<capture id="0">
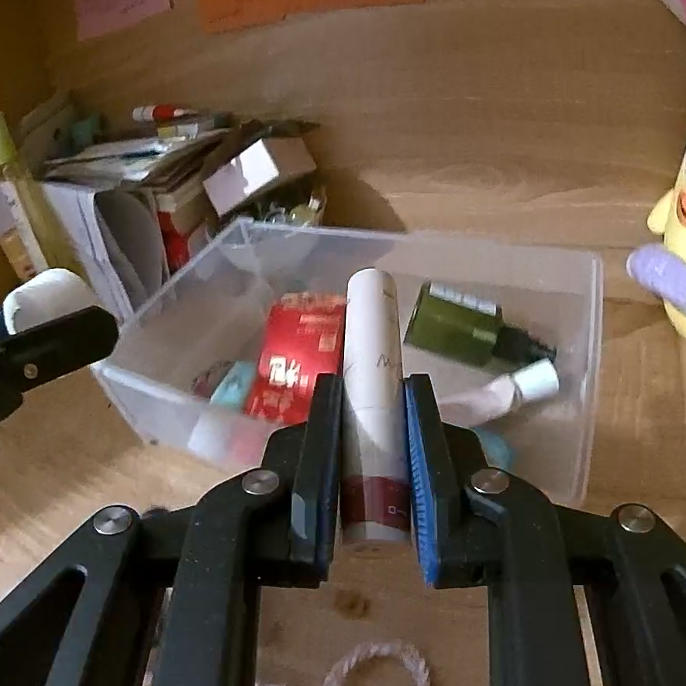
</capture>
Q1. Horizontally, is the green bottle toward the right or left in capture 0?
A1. right

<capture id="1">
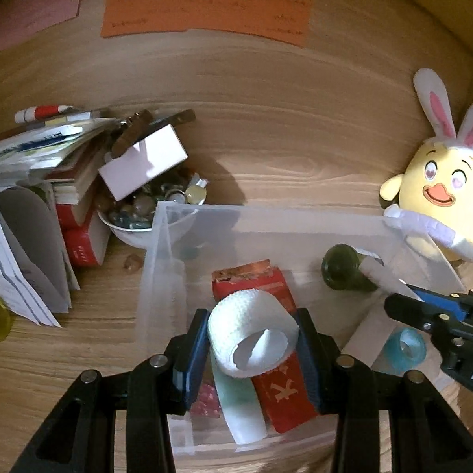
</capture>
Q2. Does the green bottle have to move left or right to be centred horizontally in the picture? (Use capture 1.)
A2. left

